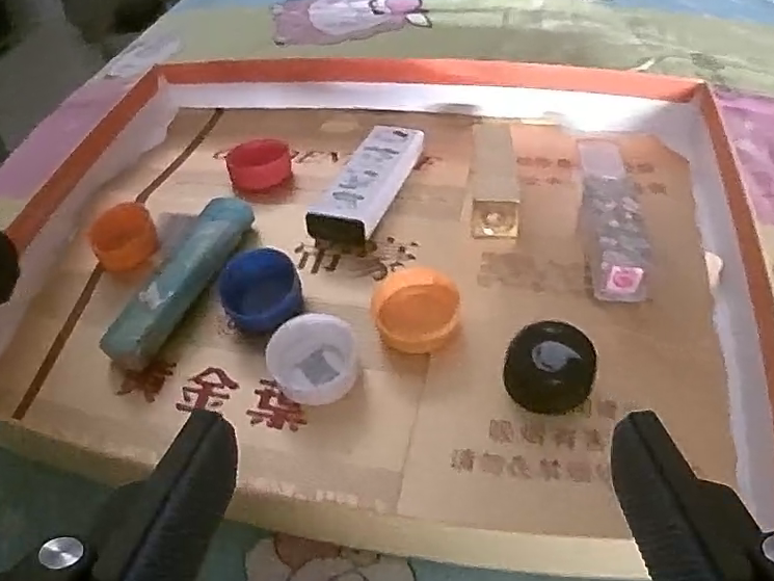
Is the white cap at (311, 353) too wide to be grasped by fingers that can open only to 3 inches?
no
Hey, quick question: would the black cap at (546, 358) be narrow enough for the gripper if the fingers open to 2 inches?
yes
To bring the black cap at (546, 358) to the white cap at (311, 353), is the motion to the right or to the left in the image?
left
